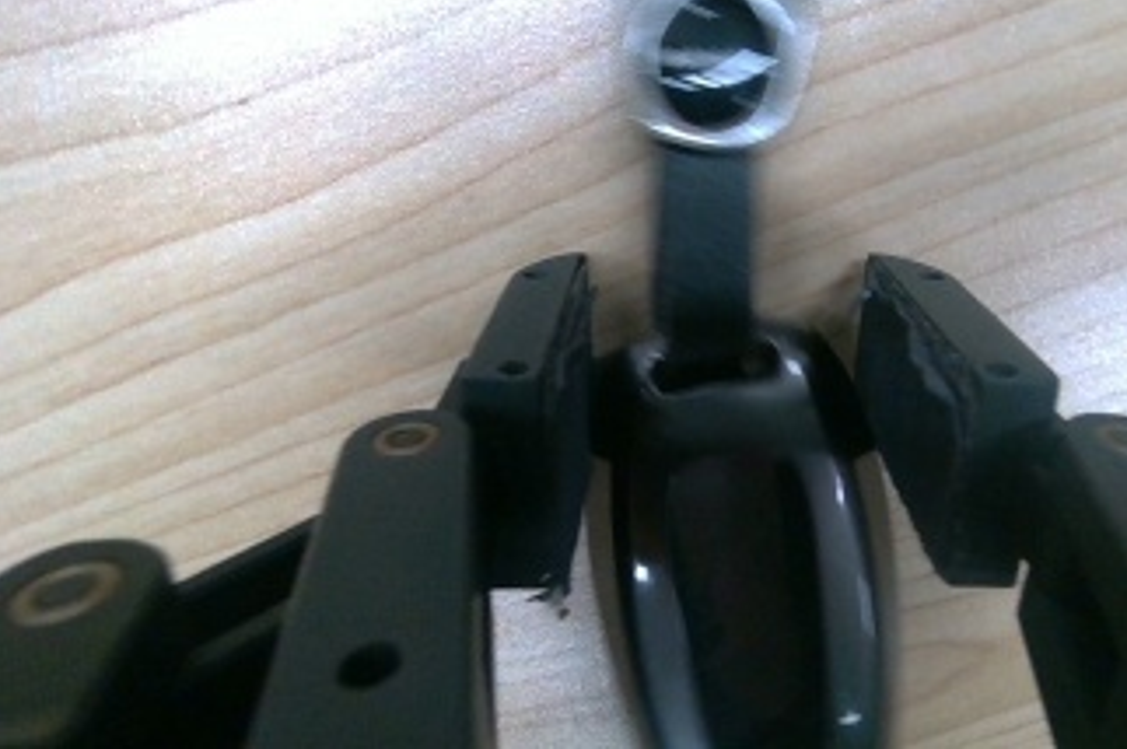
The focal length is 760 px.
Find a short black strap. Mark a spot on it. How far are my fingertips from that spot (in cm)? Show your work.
Where the fingertips would meet: at (747, 342), depth ≈ 11.2 cm
Short black strap: at (701, 253), depth ≈ 9.3 cm
Ahead = object depth - fingertip depth = 9.3 - 11.2 = -1.9 cm
Right of the fingertips ≈ -0.7 cm
Down from the fingertips ≈ -1.1 cm
Straight-line distance = √(ahead² + right² + down²) = √((-1.9)² + (-0.7)² + (-1.1)²) = 2.3 cm
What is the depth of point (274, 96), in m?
0.102
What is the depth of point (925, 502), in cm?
8.1
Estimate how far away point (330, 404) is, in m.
0.113
